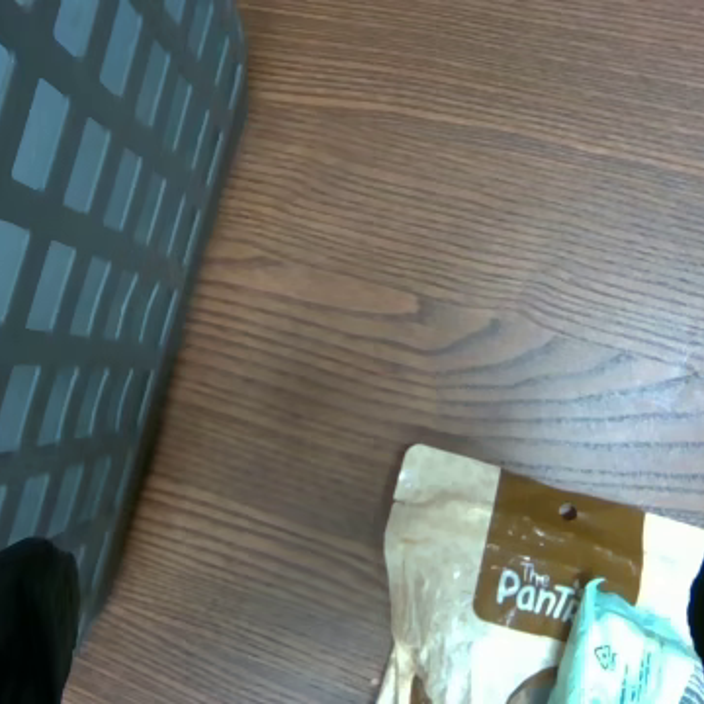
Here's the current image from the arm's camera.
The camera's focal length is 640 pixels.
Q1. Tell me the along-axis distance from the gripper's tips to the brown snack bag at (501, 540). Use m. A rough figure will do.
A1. about 0.14 m

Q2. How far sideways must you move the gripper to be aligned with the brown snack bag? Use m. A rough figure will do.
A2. right by 0.05 m

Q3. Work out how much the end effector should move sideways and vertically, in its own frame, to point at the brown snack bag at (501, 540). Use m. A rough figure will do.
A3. right by 0.05 m, then down by 0.12 m

